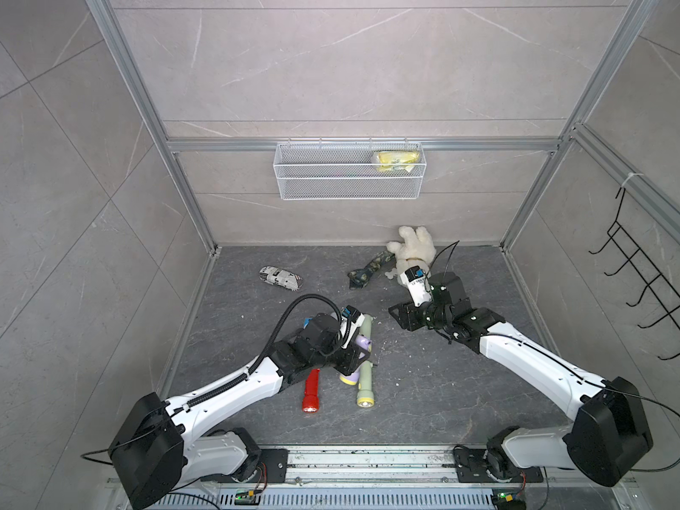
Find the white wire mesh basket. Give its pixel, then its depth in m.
(371, 171), 0.913 m
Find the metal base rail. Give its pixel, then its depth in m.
(321, 478), 0.744 m
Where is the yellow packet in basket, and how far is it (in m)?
(390, 160), 0.863 m
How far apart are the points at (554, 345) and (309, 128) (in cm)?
104.0
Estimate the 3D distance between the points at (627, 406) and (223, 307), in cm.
101.8
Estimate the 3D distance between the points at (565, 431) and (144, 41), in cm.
120.8
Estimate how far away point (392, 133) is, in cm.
92.4
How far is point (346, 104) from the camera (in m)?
0.859
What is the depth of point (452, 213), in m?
1.159
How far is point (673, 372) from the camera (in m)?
0.650
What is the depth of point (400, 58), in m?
0.773
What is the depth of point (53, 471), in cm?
60.6
